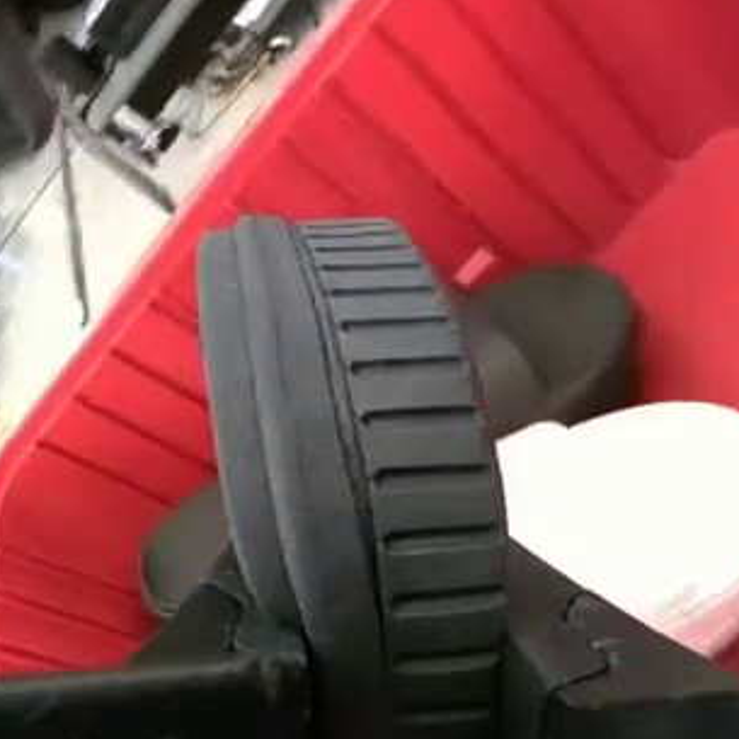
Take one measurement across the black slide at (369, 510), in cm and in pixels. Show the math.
Physical size: about 2.7 cm
Endpoints: (230, 530), (501, 493)
Size in pixels = sqrt((501 - 230)^2 + (530 - 493)^2) = 274 px
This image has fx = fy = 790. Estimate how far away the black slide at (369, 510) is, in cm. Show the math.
Distance = focal length * physical size / size in pixels = 790 * 2.7 / 274 = 7.8 cm
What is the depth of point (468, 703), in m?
0.072
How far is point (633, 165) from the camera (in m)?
0.407
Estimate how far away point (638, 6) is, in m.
0.354
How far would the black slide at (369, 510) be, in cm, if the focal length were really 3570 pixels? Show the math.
Distance = focal length * physical size / size in pixels = 3570 * 2.7 / 274 = 35.2 cm
